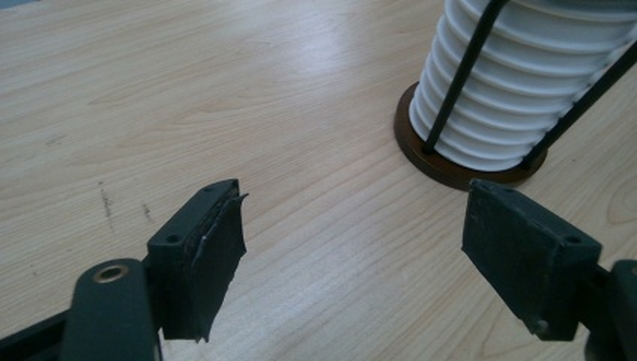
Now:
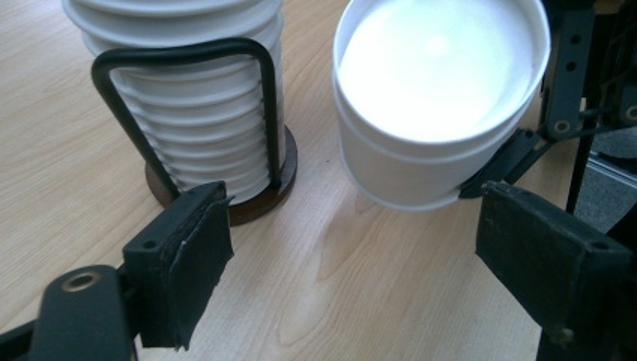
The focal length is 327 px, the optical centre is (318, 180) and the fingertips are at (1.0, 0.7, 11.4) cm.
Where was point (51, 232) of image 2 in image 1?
[309, 145]
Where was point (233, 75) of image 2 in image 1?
[617, 27]
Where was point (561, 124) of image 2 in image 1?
out of view
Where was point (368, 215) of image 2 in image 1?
[624, 230]
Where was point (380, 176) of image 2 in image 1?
out of view
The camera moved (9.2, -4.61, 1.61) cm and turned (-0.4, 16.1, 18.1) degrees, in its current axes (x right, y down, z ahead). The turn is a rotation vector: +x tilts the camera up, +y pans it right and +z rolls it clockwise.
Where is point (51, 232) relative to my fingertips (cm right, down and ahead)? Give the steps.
Match in image 1: (309, 145)
Lens distortion: small
Corrected for the turn = (309, 145) rotated by (0.4, -16.1, -18.1) degrees = (204, 161)
Parallax in x = 204 - 51 = 153 px
Pixels from centre = 204 - 318 = -114 px
Depth = (focal length * move right - pixels from centre * move ahead) / parallax = (327 * 9.2 - (-114) * 1.61) / 153 = (3008.4 - (-183.54)) / 153 = 3191.94 / 153 = 20.9 cm
Right of the camera ≈ -17.3 cm
Down from the camera ≈ 3.3 cm
From the fingertips = (right, down, depth) - fingertips = (-17.3, 3.3, 20.9) - (1.0, 0.7, 11.4) = (-18.3, 2.6, 9.5) cm
Between the fingers? no
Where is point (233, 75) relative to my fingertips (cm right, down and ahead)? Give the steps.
Match in image 1: (617, 27)
Lens distortion: small
Corrected for the turn = (617, 27) rotated by (0.4, -16.1, -18.1) degrees = (433, -10)
Parallax in x = 433 - 233 = 200 px
Pixels from centre = 433 - 318 = 115 px
Depth = (focal length * move right - pixels from centre * move ahead) / parallax = (327 * 9.2 - 115 * 1.61) / 200 = (3008.4 - 185.15) / 200 = 2823.25 / 200 = 14.1 cm
Right of the camera = (x - centre x) * depth / focal length = (233 - 318) * 14.1 / 327 = -3.7 cm
Down from the camera = (y - centre y) * depth / focal length = (75 - 180) * 14.1 / 327 = -4.5 cm
From the fingertips = (right, down, depth) - fingertips = (-3.7, -4.5, 14.1) - (1.0, 0.7, 11.4) = (-4.7, -5.2, 2.7) cm
Between the fingers? no
